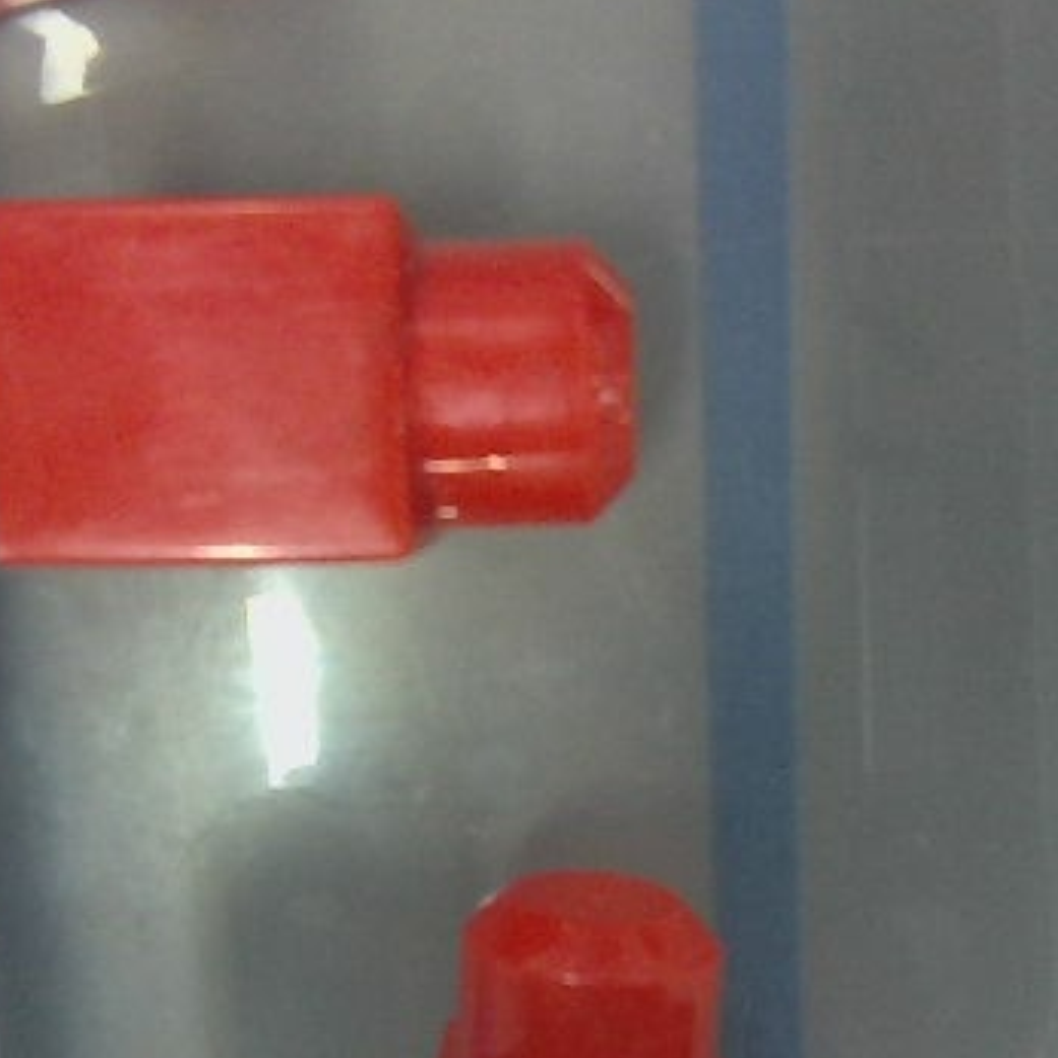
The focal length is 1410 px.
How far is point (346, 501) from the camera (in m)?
0.120
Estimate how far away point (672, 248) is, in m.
0.150
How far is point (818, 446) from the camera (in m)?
0.153
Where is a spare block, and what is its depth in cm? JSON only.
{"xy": [282, 382], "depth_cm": 11.8}
